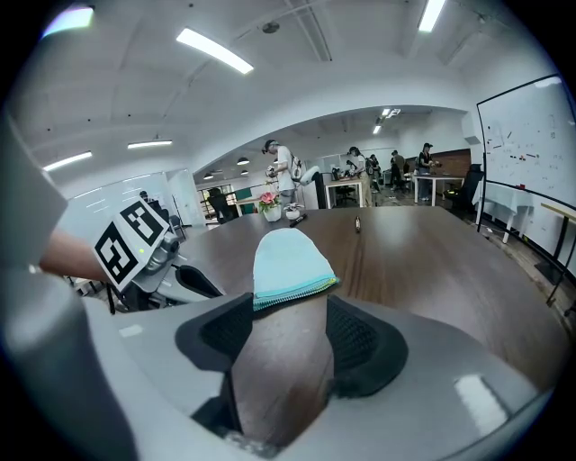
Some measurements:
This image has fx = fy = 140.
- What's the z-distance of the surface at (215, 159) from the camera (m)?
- 3.55 metres
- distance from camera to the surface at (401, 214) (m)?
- 0.44 metres
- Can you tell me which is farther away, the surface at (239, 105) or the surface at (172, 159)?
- the surface at (172, 159)
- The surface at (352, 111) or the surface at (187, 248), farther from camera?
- the surface at (352, 111)
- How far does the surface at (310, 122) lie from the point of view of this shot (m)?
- 2.36 metres
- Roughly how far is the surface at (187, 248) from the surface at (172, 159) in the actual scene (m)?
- 5.01 metres
